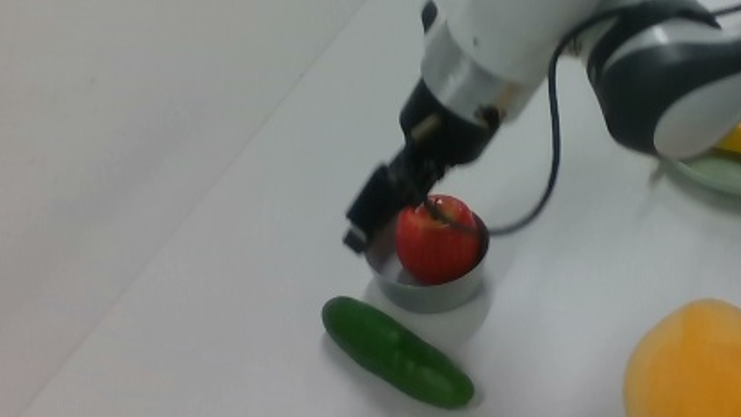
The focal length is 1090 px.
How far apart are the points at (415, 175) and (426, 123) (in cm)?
4.7
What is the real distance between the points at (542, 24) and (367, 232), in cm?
22.4
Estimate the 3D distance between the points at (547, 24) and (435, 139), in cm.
13.9
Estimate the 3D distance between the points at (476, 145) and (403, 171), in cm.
6.1
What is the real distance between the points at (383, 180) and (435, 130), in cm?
5.4
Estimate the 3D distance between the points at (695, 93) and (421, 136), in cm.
21.7
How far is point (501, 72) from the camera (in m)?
0.768
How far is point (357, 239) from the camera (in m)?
0.876
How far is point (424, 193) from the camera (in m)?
0.949
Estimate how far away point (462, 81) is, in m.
0.781
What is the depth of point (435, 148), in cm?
82.5
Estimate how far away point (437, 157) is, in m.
0.831
